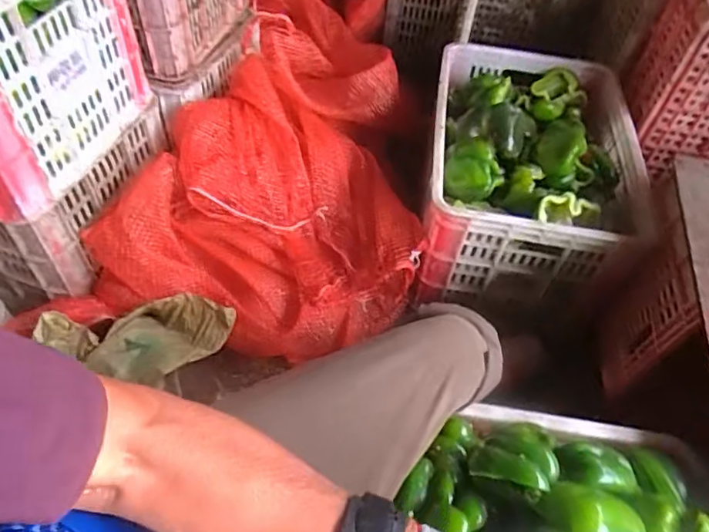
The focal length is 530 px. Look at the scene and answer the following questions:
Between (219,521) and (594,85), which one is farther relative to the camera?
(594,85)

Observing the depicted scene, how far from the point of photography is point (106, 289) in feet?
2.992

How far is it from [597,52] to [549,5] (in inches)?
7.66

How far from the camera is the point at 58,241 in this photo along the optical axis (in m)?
0.846

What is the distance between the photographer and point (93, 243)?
880 millimetres

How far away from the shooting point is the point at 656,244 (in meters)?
0.815

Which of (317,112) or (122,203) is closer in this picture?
(122,203)

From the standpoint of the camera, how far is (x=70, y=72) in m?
0.757

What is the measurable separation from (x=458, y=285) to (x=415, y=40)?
84.6 cm

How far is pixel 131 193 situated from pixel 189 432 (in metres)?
0.668

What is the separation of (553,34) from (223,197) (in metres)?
1.029

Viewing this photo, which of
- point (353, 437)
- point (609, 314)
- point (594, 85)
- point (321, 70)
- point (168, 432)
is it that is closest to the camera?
point (168, 432)

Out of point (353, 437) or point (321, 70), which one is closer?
point (353, 437)

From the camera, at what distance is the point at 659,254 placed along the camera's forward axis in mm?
832

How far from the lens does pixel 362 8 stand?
1.374 metres

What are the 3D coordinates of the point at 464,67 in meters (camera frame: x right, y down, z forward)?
(0.238, -0.431, 1.157)

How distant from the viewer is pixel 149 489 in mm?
305

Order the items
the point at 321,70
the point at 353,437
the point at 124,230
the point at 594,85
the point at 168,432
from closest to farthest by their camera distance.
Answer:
1. the point at 168,432
2. the point at 353,437
3. the point at 124,230
4. the point at 594,85
5. the point at 321,70

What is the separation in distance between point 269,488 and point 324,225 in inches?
28.14

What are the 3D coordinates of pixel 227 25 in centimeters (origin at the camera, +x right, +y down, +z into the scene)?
(-29.8, -56.5, 125.4)

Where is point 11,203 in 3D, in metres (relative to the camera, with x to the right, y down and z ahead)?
(-0.466, -0.084, 0.723)

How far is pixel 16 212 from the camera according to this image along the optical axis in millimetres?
731

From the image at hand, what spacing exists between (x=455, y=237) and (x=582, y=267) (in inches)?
8.62
